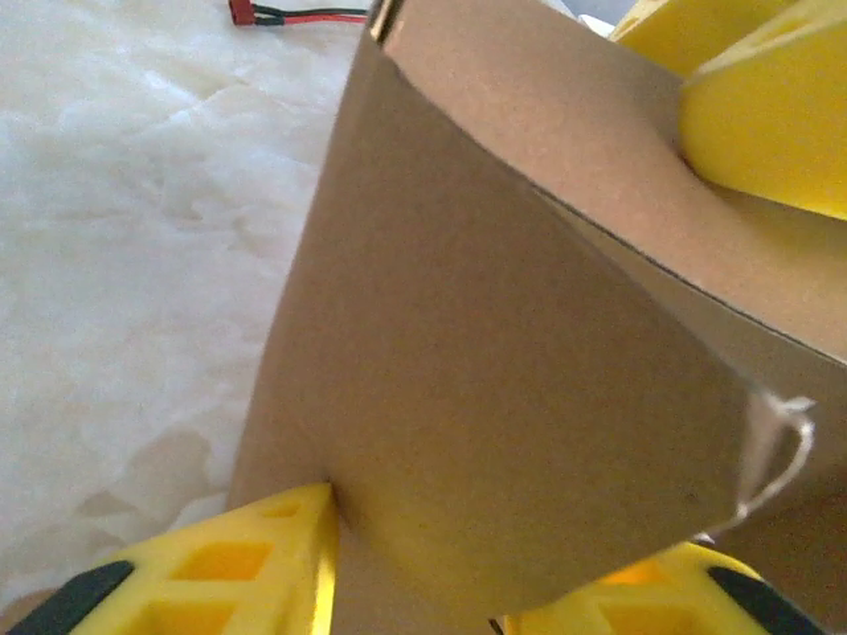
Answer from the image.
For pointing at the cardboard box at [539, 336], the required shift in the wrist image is up.
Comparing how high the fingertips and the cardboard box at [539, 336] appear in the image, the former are lower.
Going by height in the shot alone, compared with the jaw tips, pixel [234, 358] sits higher.
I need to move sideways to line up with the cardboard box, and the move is 1.2 centimeters to the right.
